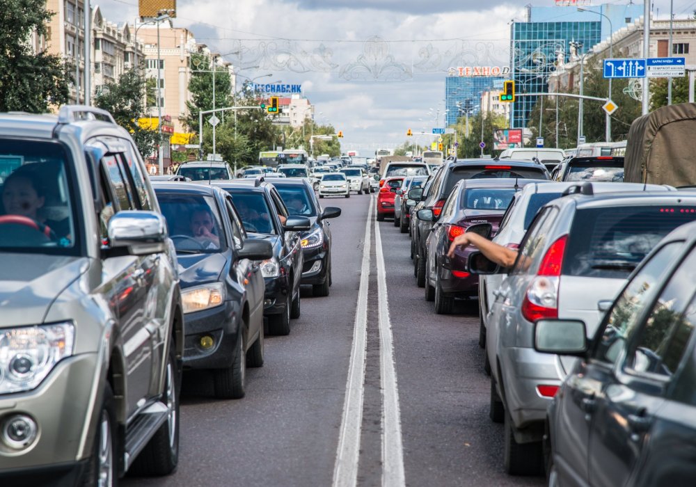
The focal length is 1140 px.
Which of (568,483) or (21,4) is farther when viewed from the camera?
(21,4)

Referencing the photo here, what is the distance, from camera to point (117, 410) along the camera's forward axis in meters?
4.73

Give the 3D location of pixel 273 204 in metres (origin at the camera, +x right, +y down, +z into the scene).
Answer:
(-0.89, -0.46, 13.59)

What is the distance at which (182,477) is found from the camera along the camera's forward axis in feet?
20.7

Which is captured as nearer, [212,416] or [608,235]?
[608,235]

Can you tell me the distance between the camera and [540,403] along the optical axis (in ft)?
19.3

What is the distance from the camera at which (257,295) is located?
32.2ft

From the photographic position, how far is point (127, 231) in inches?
189

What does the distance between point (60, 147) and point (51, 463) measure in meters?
1.67

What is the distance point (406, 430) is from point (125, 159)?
8.68 ft

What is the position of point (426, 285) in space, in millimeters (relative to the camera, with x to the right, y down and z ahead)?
(1089, 586, 15883)

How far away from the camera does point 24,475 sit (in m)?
3.99

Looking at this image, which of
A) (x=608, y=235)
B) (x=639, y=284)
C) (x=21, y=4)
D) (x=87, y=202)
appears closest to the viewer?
(x=639, y=284)

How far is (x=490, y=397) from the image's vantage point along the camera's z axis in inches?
343

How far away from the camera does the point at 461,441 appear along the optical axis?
7223mm

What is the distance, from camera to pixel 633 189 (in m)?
8.18

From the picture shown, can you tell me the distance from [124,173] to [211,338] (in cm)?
235

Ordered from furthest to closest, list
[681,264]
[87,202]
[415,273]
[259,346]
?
[415,273] > [259,346] > [87,202] > [681,264]

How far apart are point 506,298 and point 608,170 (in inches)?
612

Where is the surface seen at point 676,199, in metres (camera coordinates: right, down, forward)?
(1.79, -0.24, 6.24)

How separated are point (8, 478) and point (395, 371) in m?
6.12

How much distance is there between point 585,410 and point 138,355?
218 centimetres

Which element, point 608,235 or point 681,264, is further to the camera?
point 608,235
